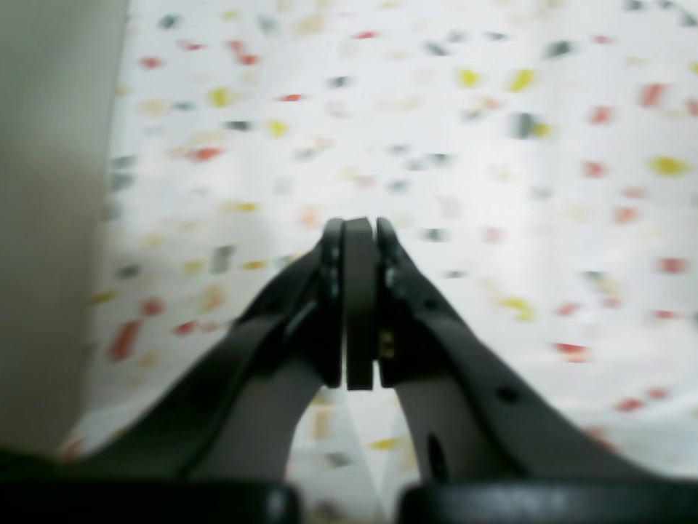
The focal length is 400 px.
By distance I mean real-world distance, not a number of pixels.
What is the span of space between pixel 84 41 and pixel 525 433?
304 mm

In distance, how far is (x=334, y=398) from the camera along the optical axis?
186 mm

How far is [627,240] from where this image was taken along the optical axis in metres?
0.17

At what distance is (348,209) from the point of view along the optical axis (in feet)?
0.66

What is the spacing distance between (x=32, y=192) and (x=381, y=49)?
0.22 metres

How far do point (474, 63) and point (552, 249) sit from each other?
0.10 metres

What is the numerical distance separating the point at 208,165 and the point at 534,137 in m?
0.17

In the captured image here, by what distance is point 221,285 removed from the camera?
0.20 metres

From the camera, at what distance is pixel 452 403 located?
0.07 m

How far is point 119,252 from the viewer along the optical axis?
0.21m

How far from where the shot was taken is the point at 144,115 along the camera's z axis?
0.722ft

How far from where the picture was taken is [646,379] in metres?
0.16

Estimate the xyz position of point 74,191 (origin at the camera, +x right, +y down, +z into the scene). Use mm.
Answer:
(-157, -41, 228)

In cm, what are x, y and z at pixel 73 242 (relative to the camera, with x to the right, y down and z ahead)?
(-15.5, -1.1, 22.4)

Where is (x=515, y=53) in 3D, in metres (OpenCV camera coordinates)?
(0.082, -0.103, 0.194)

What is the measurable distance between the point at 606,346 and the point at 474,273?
0.06 metres

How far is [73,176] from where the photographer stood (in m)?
0.23

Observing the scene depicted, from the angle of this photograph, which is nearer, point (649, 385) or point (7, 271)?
point (649, 385)

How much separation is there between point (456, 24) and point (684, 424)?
0.21 m
